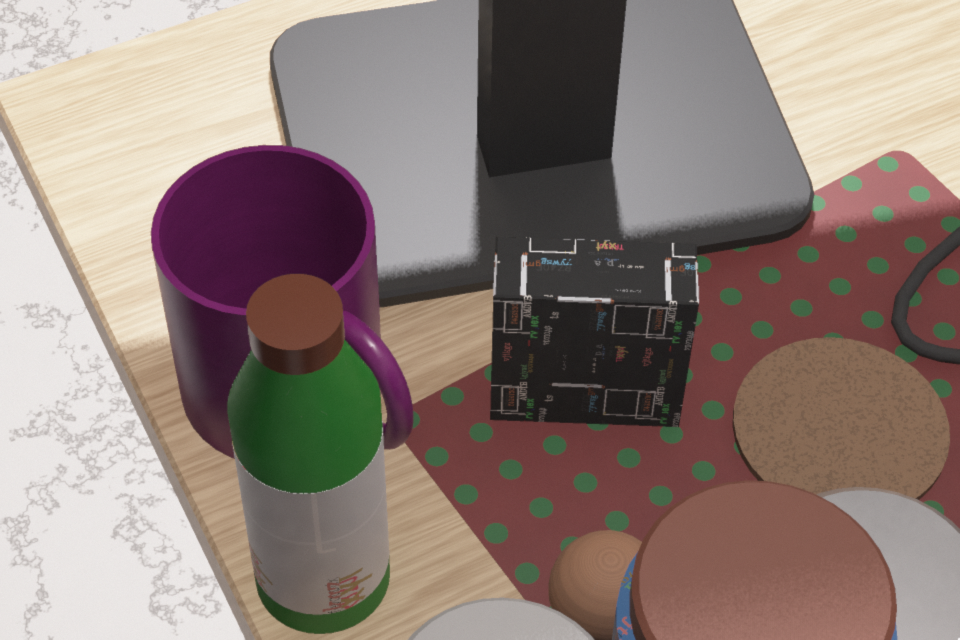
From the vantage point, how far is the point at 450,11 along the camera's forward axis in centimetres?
89.7

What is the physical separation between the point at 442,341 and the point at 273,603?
5.64 inches

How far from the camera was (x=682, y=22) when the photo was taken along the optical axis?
89.4 cm

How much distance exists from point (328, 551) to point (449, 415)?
12.0cm

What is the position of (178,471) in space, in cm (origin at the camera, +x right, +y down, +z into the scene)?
(-11.8, 5.9, 75.3)

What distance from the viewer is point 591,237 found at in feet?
2.671

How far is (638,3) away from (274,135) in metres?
0.183

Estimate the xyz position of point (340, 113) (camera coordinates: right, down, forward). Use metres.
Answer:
(-0.062, -0.092, 0.856)

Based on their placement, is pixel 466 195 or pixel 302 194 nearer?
pixel 302 194

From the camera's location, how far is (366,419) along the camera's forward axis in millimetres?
626

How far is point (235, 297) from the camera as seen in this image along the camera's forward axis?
787mm

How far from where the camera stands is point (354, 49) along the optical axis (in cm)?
88.1

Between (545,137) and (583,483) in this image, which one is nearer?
(583,483)

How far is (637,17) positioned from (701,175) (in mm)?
101

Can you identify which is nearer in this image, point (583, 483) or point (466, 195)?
point (583, 483)

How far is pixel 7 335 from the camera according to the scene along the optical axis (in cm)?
159.1

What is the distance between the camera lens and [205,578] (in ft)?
4.767

